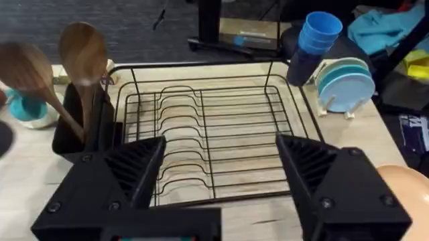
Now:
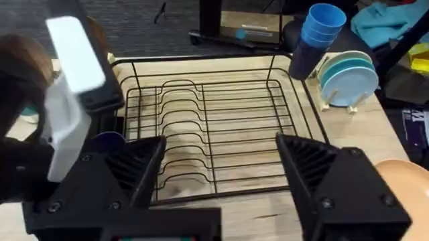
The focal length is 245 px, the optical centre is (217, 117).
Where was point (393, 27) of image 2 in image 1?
[389, 35]
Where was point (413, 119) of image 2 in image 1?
[411, 125]
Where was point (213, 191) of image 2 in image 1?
[212, 197]
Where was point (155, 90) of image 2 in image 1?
[154, 95]
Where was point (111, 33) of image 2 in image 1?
[110, 39]
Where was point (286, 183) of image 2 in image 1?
[286, 188]
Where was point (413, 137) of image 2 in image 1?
[411, 143]
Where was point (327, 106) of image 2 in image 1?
[325, 112]
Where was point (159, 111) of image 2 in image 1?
[158, 117]
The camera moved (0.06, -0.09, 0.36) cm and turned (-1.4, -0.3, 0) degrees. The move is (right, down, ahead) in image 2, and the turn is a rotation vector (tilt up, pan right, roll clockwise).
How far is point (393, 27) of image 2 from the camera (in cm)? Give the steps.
Same point in image 1: (389, 35)
Lens distortion: small
Without the rotation = (389, 35) rotated by (1.4, 0.3, 0) degrees = (392, 28)
Parallax in x = 392 - 393 = -1 px, too small to triangulate
Depth ≈ 163.6 cm
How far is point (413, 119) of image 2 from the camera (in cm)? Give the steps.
Same point in image 1: (411, 125)
Lens distortion: small
Without the rotation = (411, 125) rotated by (1.4, 0.3, 0) degrees = (413, 119)
Parallax in x = 413 - 413 = 0 px, too small to triangulate
Depth ≈ 143.2 cm
